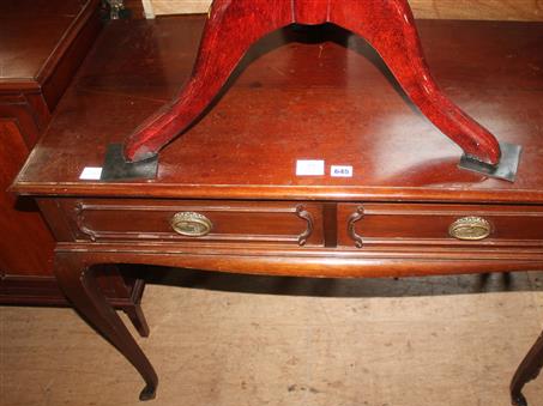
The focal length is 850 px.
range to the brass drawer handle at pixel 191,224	144 centimetres
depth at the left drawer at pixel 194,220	143 centimetres
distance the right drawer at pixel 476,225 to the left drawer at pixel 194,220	47 centimetres
